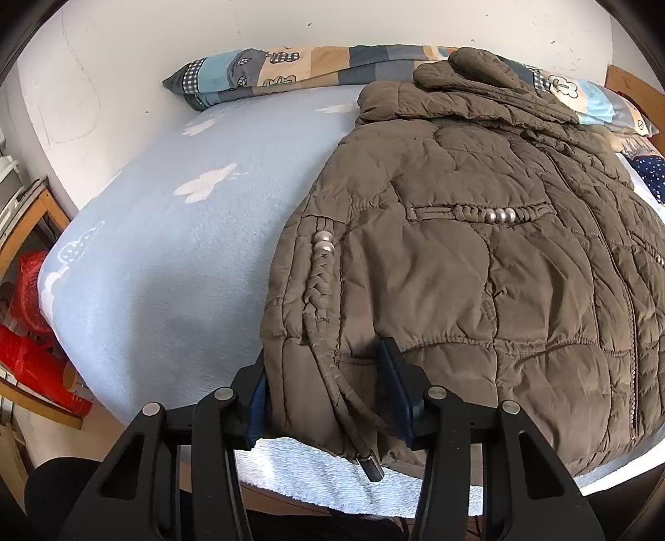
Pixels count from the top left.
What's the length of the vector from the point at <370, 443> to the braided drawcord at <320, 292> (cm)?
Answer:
7.4 cm
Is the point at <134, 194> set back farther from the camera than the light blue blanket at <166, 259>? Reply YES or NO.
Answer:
YES
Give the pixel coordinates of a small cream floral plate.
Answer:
not found
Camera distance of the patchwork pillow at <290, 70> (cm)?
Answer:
57.7 cm
